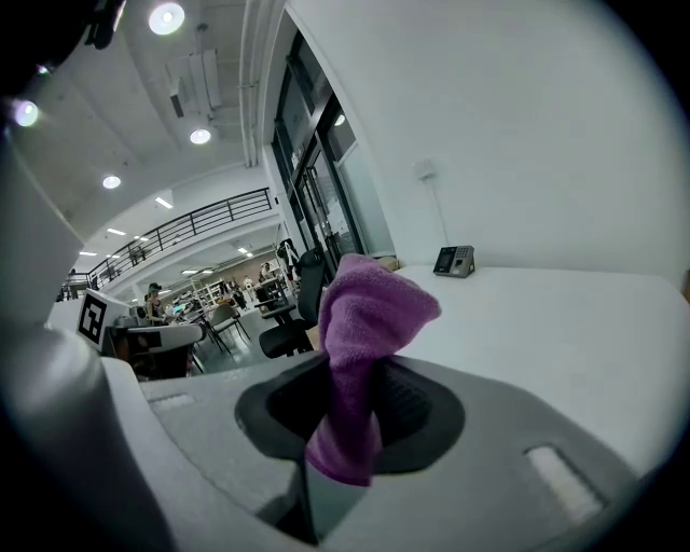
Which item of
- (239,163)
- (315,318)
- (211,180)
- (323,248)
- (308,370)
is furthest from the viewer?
(239,163)

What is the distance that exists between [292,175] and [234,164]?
3.02 m

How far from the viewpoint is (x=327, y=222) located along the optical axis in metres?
2.71

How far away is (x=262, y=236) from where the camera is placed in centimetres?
477.6

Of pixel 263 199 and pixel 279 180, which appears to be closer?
pixel 279 180

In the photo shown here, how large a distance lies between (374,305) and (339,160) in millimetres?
2302

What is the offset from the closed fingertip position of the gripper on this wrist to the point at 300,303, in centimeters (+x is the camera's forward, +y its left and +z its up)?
(151.3, 48.2, -26.9)

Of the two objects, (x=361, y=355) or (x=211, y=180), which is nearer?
(x=361, y=355)

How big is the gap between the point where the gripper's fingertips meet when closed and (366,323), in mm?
32

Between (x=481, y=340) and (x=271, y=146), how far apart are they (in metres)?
5.86

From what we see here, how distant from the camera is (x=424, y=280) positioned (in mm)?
688

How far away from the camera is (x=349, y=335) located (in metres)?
0.09

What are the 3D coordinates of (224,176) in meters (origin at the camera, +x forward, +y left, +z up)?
(3.949, 3.855, 3.007)

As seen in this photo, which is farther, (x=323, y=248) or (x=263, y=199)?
(x=263, y=199)

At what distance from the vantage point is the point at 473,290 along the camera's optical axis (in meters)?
0.45

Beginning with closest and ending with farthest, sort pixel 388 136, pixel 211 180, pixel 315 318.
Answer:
pixel 388 136 < pixel 315 318 < pixel 211 180

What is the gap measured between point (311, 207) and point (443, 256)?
9.721 feet

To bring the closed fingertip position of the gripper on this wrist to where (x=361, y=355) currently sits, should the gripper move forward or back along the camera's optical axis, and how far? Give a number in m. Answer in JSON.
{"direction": "back", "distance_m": 0.023}

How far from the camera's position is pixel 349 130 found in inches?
59.07

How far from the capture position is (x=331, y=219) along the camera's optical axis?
2.56m

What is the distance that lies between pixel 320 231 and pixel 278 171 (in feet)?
8.97

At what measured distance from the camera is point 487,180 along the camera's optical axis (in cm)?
48.5

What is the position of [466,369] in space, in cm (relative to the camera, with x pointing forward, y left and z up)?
(22.1, -20.5, -16.9)

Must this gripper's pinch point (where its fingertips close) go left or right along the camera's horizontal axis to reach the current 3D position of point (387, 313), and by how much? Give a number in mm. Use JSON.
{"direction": "right", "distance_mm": 30}

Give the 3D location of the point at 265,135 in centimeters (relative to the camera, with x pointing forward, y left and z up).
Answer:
(339.7, 224.7, 374.9)

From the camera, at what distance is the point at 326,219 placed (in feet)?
8.87

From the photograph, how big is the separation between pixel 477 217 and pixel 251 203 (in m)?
5.54
